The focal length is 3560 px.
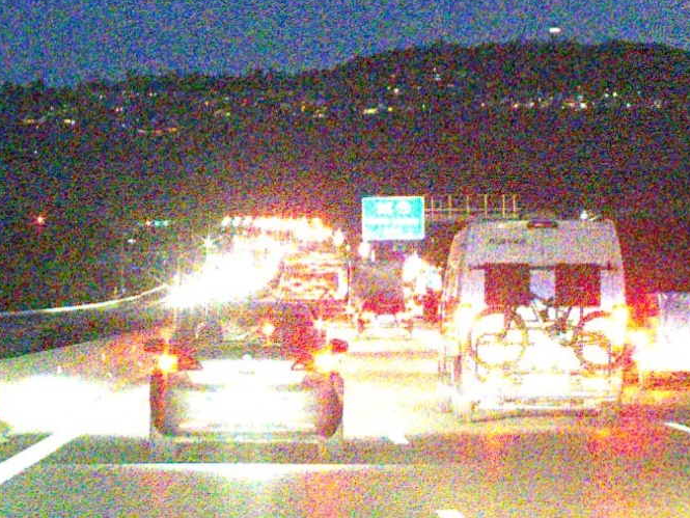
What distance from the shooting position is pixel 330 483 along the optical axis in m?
28.3

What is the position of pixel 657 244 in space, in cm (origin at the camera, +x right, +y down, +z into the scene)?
(361, -16, 4122)

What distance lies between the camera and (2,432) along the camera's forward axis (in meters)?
34.4

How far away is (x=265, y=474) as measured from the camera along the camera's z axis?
94.9 feet

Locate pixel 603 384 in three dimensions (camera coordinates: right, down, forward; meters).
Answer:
(2.92, 1.41, 40.21)

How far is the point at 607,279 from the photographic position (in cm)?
4125

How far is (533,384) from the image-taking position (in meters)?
40.1

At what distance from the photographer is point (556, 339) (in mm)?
41133

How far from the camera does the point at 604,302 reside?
4114 cm

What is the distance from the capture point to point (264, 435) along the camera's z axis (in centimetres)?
3074

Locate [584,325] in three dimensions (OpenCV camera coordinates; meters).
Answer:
(2.73, 0.75, 40.64)

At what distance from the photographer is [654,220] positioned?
4131cm
